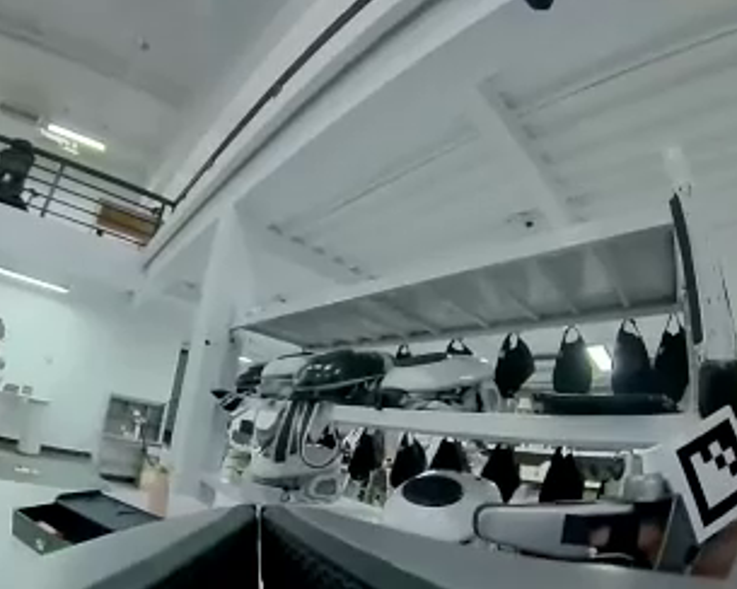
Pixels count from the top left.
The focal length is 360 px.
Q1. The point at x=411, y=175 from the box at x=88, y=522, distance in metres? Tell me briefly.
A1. Straight line: 2.34 meters.

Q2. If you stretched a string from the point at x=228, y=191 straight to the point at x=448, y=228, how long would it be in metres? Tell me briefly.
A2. Roughly 1.61 meters.

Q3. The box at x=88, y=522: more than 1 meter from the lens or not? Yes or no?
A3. No.

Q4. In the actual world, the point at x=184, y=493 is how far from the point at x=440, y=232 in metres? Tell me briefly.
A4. Approximately 2.46 meters.

